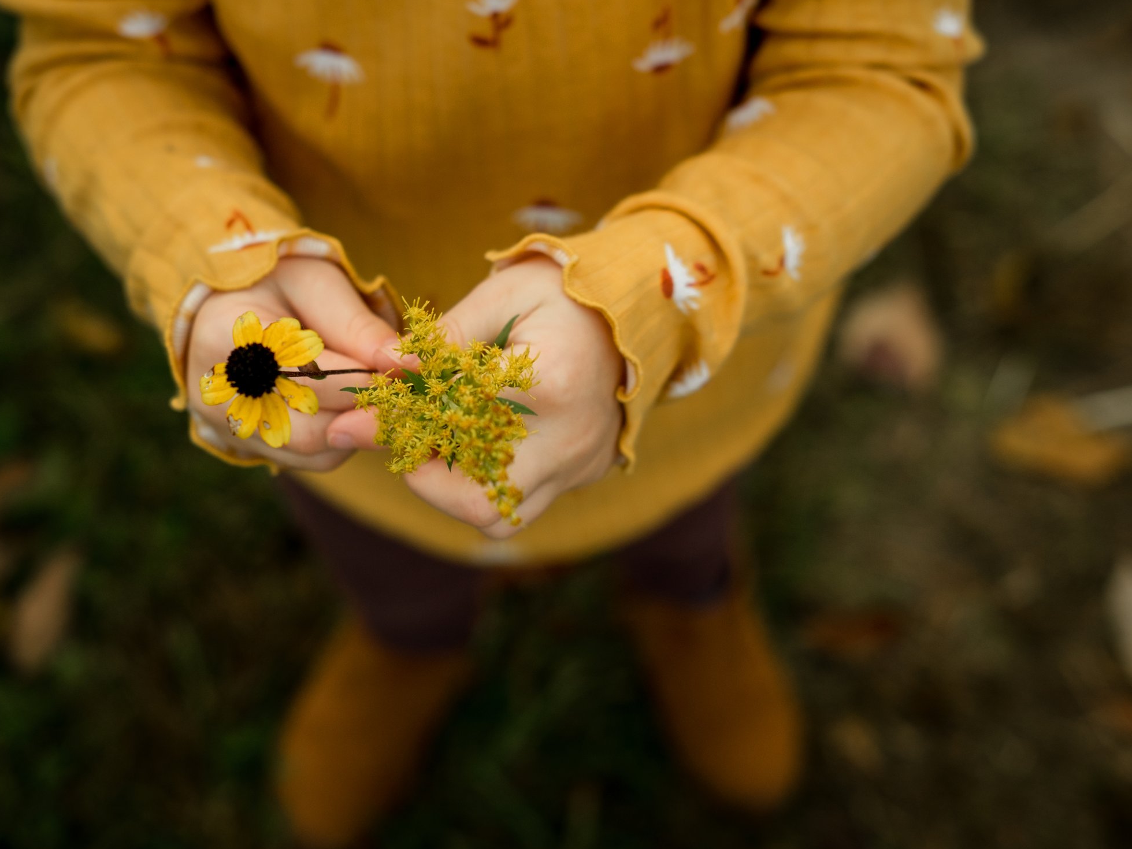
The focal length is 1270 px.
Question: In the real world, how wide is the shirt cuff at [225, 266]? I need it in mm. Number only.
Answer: 92

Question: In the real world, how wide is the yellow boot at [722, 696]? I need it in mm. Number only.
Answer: 82

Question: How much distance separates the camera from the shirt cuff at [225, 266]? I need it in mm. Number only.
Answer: 434

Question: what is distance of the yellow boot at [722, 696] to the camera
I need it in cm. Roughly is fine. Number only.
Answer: 79

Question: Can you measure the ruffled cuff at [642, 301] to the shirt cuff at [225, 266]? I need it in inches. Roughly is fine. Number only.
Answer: 6

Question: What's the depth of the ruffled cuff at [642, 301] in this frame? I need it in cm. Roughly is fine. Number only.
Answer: 41

